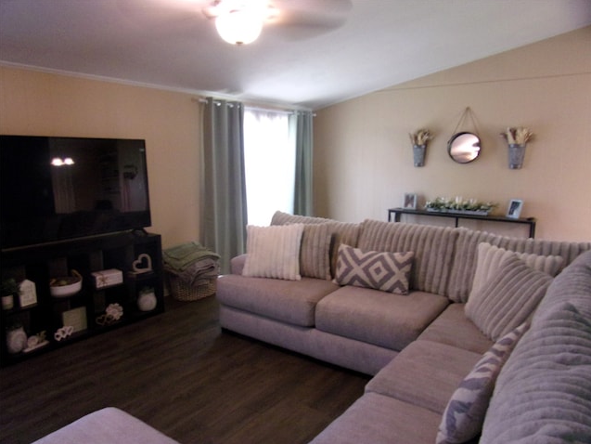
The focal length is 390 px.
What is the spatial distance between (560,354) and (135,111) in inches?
141

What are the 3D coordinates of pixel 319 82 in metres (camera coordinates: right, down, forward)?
(0.27, -1.54, 4.35)

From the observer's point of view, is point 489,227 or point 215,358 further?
point 489,227

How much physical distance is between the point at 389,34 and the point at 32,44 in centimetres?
259

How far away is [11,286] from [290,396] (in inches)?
77.3

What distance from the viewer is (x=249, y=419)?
204 centimetres

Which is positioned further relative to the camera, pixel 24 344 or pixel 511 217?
pixel 511 217

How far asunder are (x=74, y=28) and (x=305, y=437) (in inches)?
103

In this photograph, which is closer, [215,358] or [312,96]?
[215,358]

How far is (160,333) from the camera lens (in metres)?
3.06

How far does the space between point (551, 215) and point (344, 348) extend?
3179mm

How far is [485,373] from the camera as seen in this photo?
1.12 metres

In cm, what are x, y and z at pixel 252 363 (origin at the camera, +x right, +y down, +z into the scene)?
(-28, 93, 260)

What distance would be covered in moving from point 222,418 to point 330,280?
126 centimetres

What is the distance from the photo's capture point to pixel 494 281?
6.69 ft

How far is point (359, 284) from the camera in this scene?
2.73 meters

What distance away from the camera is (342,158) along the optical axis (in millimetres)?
5594

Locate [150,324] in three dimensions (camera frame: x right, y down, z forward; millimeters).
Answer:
(-1188, 842, 3231)

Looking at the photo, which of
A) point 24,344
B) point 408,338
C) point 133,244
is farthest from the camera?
point 133,244

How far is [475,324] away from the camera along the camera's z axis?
2.10 metres

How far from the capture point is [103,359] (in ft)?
8.81

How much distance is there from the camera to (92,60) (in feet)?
9.44

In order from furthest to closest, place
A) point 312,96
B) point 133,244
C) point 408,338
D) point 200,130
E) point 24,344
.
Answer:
point 312,96, point 200,130, point 133,244, point 24,344, point 408,338
